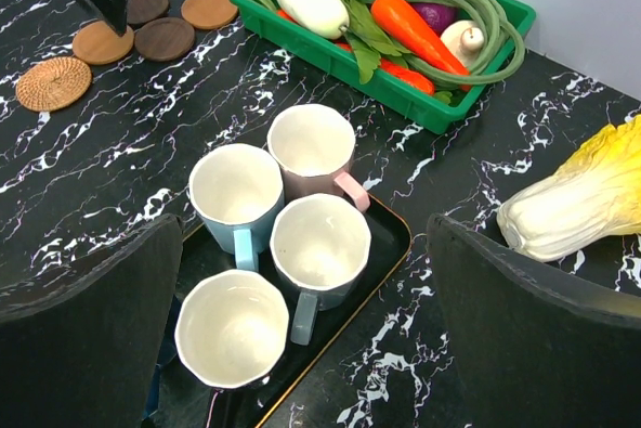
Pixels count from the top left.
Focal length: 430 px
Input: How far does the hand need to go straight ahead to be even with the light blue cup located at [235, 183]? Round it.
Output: 17cm
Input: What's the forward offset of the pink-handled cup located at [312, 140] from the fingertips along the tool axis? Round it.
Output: 22cm
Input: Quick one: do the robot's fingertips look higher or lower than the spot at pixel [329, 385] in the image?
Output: higher
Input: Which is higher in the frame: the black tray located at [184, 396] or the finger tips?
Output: the finger tips
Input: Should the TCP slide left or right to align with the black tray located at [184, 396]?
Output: left
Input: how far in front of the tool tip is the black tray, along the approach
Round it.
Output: 1cm
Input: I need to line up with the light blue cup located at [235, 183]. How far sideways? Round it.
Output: left: 7cm
